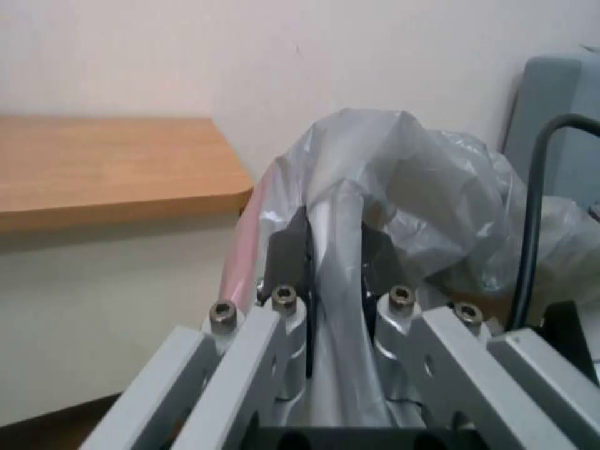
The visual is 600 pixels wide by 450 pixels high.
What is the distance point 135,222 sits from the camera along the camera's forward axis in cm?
26.0

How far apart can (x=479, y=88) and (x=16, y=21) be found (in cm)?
95.8

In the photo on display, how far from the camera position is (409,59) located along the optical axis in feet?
2.268

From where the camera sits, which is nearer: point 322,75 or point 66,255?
point 66,255

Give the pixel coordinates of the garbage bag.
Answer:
(432, 194)

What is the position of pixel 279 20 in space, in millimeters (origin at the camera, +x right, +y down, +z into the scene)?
(-37, -285, 563)

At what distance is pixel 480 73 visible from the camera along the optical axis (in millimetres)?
786

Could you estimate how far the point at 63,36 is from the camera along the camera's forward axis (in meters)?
0.450

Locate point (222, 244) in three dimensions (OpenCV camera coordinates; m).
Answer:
(-0.075, 0.015, 0.298)

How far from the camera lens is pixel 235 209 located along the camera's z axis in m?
0.281

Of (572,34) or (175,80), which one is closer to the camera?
(175,80)

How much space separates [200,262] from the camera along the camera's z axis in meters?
0.295

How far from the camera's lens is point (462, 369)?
0.067 m

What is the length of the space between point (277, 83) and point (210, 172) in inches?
13.19

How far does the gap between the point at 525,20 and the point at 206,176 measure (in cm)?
93.0

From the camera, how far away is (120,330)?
0.284 meters

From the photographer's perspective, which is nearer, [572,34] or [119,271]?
[119,271]
